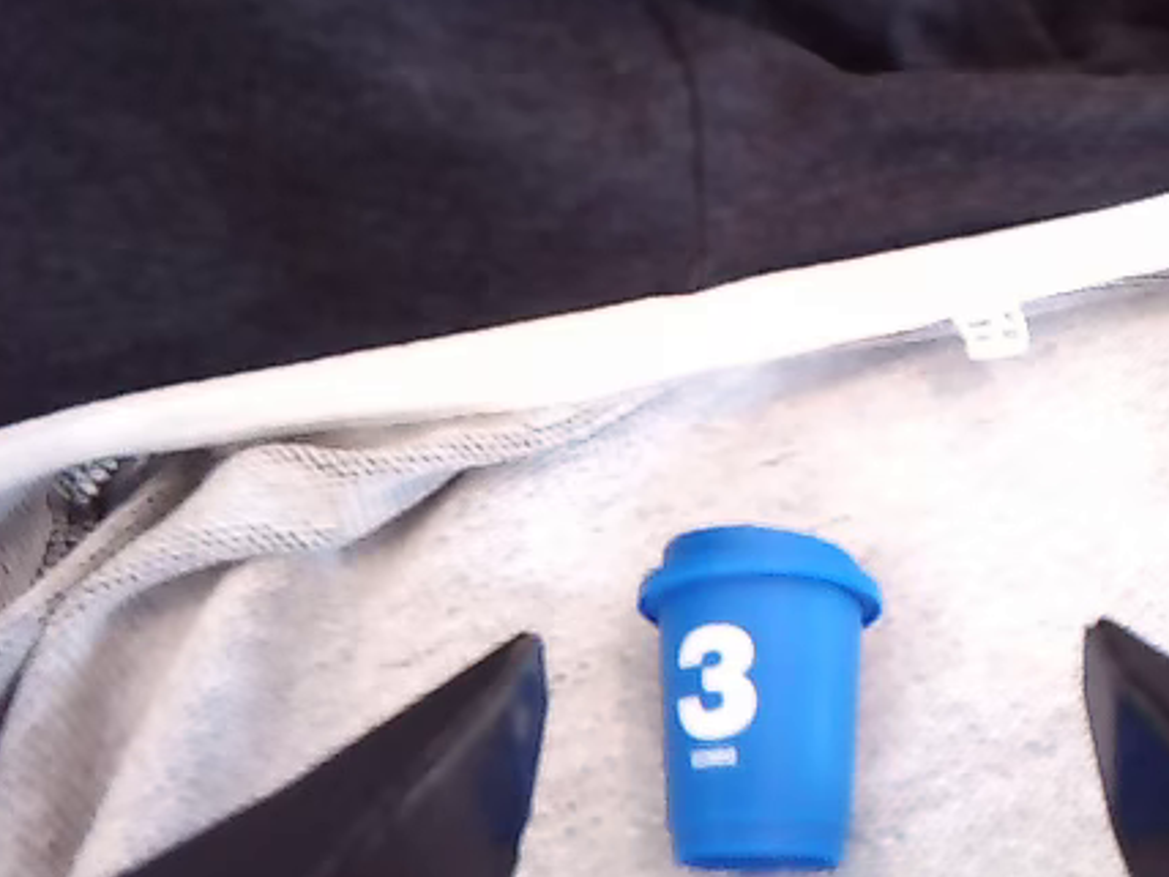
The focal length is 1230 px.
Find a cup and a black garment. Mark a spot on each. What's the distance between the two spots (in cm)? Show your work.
Cup: pixel (760, 610), depth ≈ 18.0 cm
Black garment: pixel (310, 39), depth ≈ 17.6 cm
Gap across the image ≈ 10.4 cm
Depth gap = 18.0 - 17.6 = 0.4 cm
Total distance = √(gap across the image² + depth gap²) = √(10.4² + 0.4²) = 10.4 cm
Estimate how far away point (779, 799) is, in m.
0.17
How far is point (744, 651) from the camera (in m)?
0.18
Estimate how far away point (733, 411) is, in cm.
23.5
